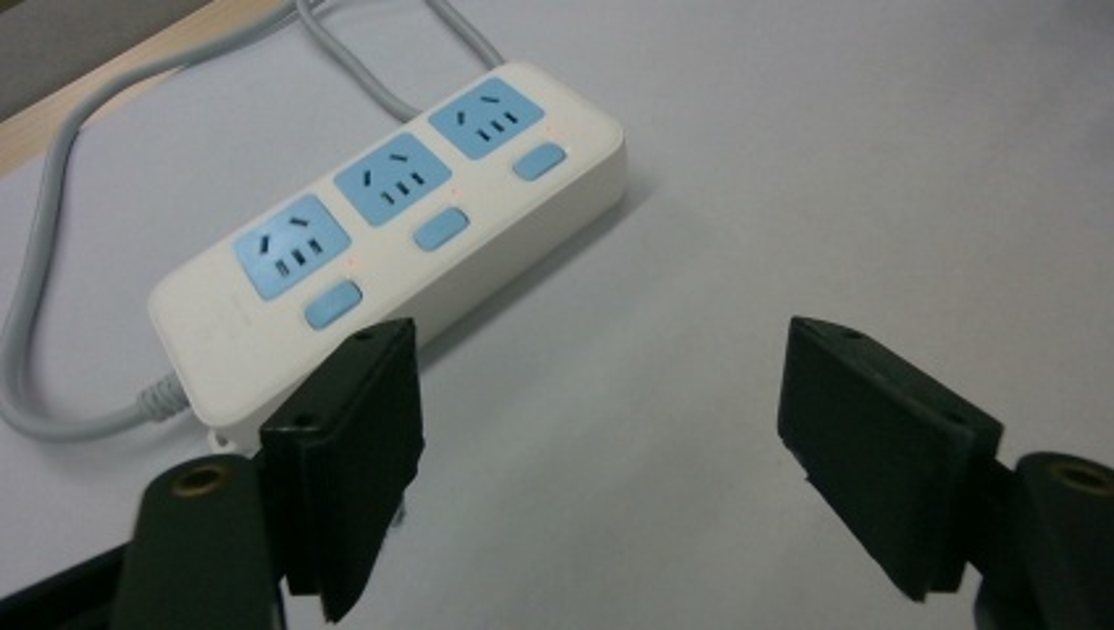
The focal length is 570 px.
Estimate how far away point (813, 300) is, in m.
0.19
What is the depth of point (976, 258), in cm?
19.3
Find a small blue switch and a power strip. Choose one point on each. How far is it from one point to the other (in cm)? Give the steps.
Small blue switch: at (342, 295), depth ≈ 18.2 cm
Power strip: at (442, 211), depth ≈ 19.4 cm
Gap across the image ≈ 4.1 cm
Depth gap = 19.4 − 18.2 = 1.2 cm
Distance = √(gap across the image² + depth gap²) = √(4.1² + 1.2²) = 4.3 cm
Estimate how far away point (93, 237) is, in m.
0.26
